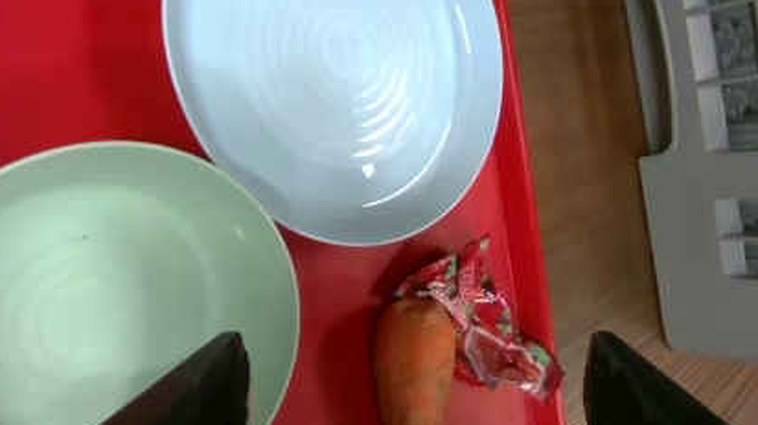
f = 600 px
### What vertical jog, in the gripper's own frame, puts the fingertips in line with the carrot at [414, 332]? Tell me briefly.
It's 0.119 m down.

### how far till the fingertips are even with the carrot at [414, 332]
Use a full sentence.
For the fingertips to be even with the carrot at [414, 332], the arm must advance 0.135 m.

